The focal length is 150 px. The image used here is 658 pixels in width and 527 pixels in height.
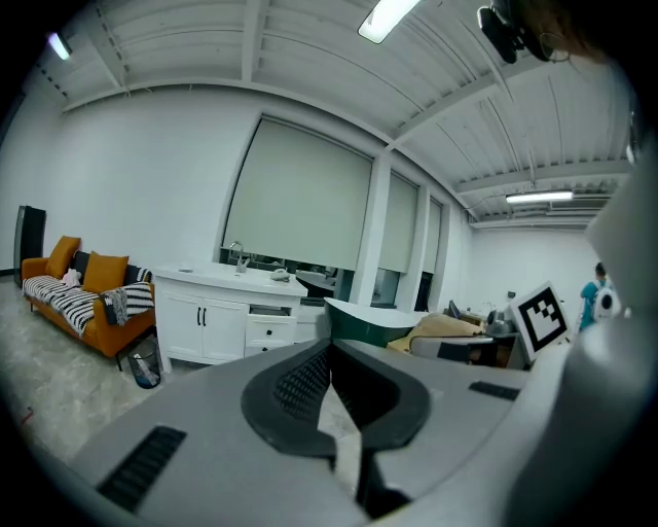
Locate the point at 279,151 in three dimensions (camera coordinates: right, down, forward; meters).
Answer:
(-0.578, -1.302, 1.536)

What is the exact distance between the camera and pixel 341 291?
2293 millimetres

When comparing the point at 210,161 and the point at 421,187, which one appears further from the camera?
the point at 421,187

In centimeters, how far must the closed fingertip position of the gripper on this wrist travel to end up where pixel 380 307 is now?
250.2

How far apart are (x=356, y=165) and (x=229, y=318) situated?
2.262m

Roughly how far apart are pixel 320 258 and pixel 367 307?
2.823 feet

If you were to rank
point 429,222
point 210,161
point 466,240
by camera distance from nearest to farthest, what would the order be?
point 210,161 < point 429,222 < point 466,240

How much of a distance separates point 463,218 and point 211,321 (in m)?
4.695

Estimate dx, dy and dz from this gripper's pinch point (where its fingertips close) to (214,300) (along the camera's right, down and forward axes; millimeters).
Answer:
(-736, 179, 736)

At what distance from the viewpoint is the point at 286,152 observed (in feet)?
5.148

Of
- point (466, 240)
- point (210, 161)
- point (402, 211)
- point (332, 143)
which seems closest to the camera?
point (210, 161)

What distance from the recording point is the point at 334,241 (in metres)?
1.875

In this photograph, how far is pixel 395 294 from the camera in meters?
2.583

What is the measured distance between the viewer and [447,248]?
2628 mm

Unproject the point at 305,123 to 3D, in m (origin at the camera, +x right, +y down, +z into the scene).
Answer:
(-0.286, -1.753, 1.535)

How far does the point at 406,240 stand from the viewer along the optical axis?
239.0 centimetres

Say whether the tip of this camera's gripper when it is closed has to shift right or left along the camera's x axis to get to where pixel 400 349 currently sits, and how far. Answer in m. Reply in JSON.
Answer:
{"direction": "right", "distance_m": 0.556}

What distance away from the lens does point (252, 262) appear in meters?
1.598

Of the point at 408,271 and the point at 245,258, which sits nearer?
the point at 245,258

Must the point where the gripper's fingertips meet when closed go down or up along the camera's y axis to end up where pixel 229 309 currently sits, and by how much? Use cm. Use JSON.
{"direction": "down", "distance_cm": 24.5}

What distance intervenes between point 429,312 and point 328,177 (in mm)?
2969

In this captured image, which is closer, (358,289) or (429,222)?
(358,289)

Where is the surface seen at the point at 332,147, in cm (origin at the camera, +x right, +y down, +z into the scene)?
(5.0, -153.4, 177.8)

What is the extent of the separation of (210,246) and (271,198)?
0.803 metres

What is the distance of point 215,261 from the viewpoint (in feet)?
4.326

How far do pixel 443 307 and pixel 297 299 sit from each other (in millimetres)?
3100

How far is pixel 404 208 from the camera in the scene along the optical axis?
92.10 inches
